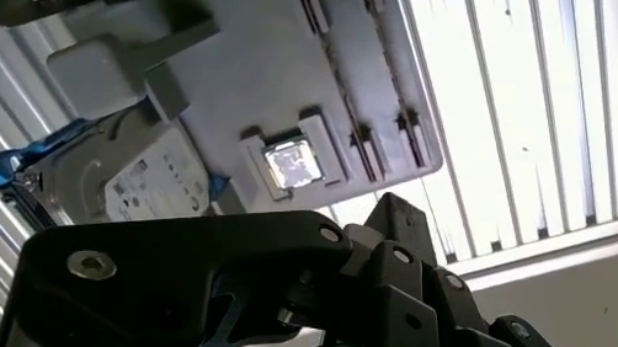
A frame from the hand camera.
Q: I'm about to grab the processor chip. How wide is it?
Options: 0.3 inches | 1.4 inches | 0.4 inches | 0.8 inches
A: 1.4 inches
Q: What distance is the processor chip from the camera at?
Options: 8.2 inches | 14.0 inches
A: 14.0 inches
